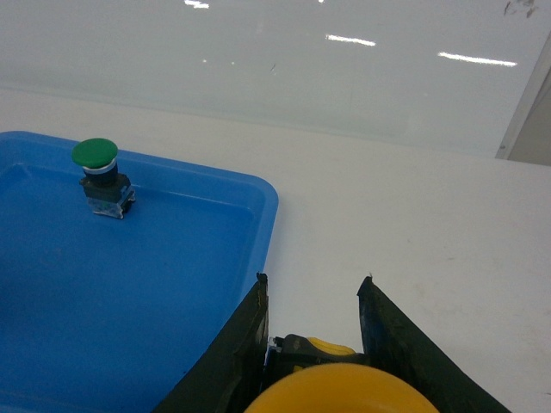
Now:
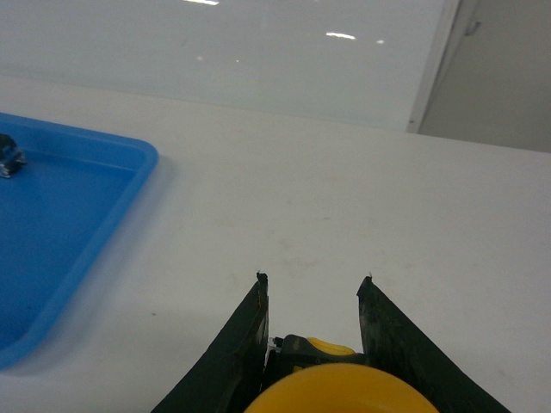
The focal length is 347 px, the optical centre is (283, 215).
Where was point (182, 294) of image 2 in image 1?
hidden
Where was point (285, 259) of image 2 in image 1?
[424, 307]
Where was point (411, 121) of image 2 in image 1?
[503, 147]
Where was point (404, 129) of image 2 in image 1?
[493, 155]
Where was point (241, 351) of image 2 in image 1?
on the gripper
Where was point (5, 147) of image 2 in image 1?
[123, 188]
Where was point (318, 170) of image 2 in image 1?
[426, 203]
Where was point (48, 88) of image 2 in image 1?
[130, 113]
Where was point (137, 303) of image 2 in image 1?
hidden
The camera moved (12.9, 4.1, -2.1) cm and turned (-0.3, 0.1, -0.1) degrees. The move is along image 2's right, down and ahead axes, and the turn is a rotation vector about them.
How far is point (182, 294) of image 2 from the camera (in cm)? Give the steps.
Match in image 1: hidden, so can't triangulate
Depth ≈ 30.5 cm
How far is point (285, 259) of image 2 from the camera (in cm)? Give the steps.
Match in image 1: (424, 307)
Lens distortion: small
Without the rotation = (424, 307) rotated by (0.3, -0.1, 0.1) degrees = (423, 305)
Parallax in x = 423 - 285 = 138 px
Pixels from centre = 423 - 283 = 140 px
Depth = (focal length × move right - pixels from centre × move ahead) / parallax = (347 × 12.9 - 140 × (-2.1)) / 138 = (4476.3 - (-294)) / 138 = 4770.3 / 138 = 34.6 cm
